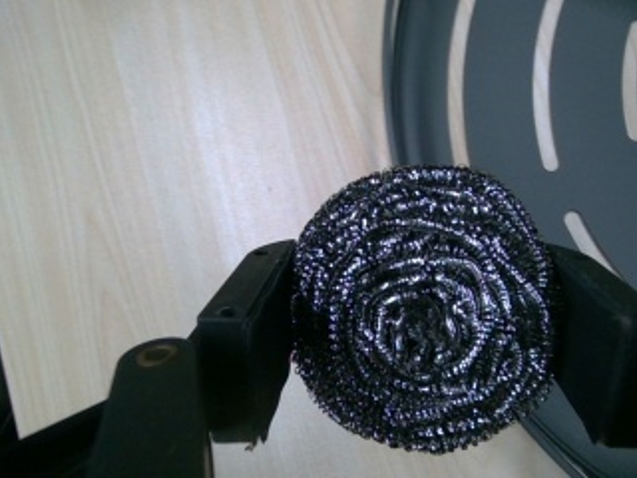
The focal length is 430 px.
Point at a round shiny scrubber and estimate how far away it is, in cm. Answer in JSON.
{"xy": [423, 329], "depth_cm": 6.8}
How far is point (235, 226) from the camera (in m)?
0.221
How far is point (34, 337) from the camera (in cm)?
23.0
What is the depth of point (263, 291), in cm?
7.2
